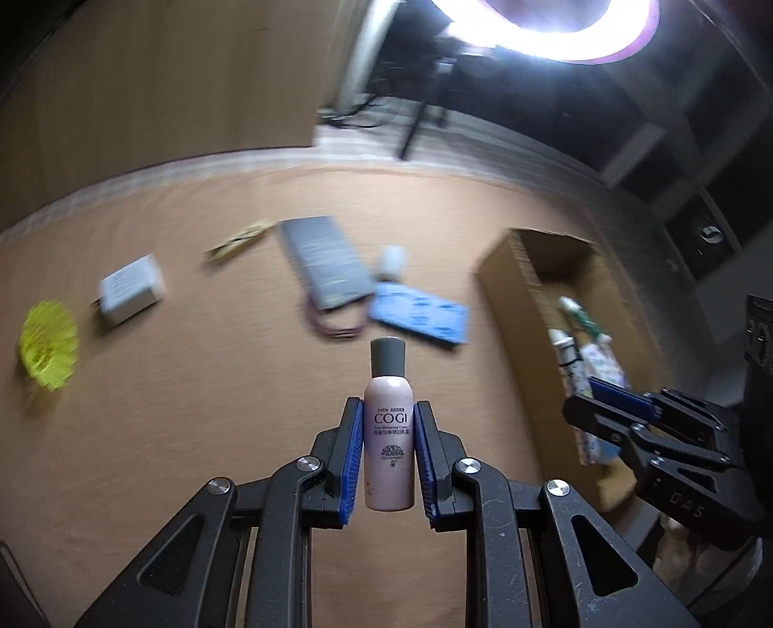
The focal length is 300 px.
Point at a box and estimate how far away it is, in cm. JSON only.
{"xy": [512, 270], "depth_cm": 23.7}
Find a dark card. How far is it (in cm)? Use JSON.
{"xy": [323, 263], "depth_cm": 23.4}
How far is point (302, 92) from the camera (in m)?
0.240
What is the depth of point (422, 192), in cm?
32.0
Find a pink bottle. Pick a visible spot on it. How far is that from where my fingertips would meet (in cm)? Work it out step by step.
Where the fingertips would meet: pixel (387, 405), depth ≈ 13.1 cm
Pink bottle: pixel (389, 435), depth ≈ 10.8 cm
Ahead = object depth - fingertip depth = 10.8 - 13.1 = -2.3 cm
Right of the fingertips ≈ 0.1 cm
Down from the fingertips ≈ 0.6 cm
Total distance = √(ahead² + right² + down²) = √((-2.3)² + 0.1² + 0.6²) = 2.4 cm
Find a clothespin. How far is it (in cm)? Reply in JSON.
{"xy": [236, 239], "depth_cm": 20.8}
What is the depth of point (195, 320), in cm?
18.3
